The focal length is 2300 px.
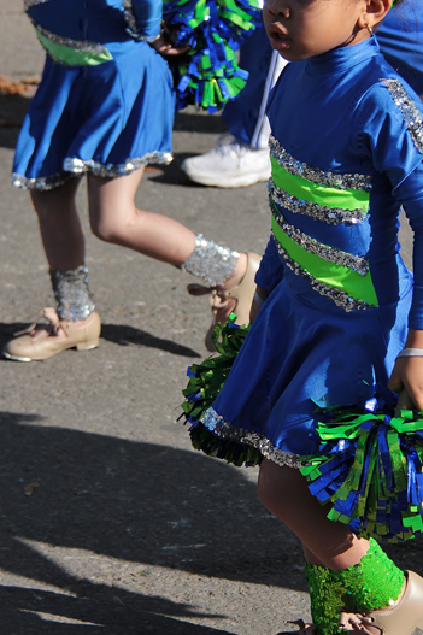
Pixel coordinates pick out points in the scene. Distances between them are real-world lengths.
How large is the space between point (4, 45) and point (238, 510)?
766 centimetres

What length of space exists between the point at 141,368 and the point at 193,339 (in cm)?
38

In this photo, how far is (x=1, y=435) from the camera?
6639mm

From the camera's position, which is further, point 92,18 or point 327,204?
point 92,18

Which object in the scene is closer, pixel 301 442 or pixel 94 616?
pixel 301 442

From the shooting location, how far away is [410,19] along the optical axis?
8284 mm

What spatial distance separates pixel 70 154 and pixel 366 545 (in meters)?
2.65

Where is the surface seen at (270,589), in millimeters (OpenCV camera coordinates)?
(138, 634, 5362)

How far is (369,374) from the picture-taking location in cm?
431

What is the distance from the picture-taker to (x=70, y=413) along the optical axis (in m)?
6.82

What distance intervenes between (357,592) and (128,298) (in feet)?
12.0

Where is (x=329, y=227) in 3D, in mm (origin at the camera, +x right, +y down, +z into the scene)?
(225, -172, 4375)

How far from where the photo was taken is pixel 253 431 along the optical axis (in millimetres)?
4605

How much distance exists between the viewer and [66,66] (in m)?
6.98

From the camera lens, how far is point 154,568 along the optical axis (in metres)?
5.54

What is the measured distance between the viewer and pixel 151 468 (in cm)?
632

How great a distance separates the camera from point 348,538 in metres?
4.44

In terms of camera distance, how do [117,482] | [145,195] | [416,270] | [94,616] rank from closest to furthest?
1. [416,270]
2. [94,616]
3. [117,482]
4. [145,195]

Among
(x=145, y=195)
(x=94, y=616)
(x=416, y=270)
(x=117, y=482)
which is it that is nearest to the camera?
(x=416, y=270)

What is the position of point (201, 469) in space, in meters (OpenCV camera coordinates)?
(-0.03, 0.42, 6.32)

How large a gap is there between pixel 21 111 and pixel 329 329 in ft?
24.2

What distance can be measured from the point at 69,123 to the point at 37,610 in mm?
2190

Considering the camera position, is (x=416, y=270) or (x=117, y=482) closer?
(x=416, y=270)
